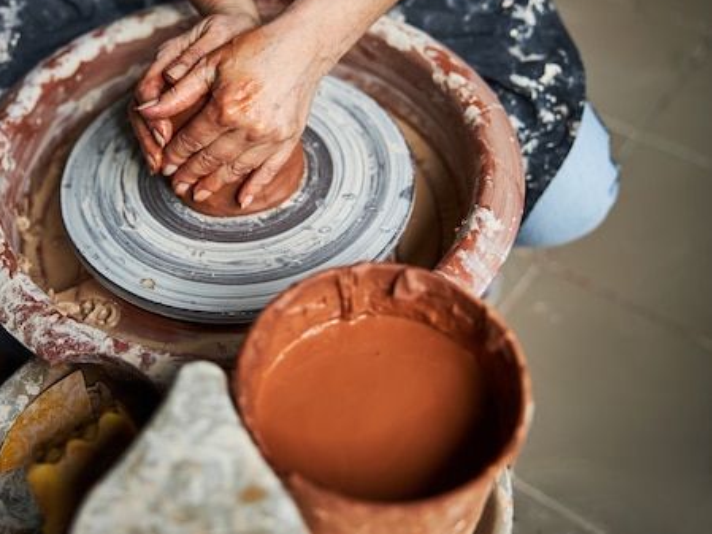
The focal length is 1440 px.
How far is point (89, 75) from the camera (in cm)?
128.6
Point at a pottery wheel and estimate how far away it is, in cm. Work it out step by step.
Location: (238, 246)
Edges: (73, 243), (413, 183)
Span in the image = sqrt((413 - 73)^2 + (243 - 183)^2) = 345 px
True span: about 27.6 cm
Distance = focal length * true span / span in the image = 1440 * 27.6 / 345 = 115.2 cm
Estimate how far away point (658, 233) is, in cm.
167.3
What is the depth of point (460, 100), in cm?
118.5
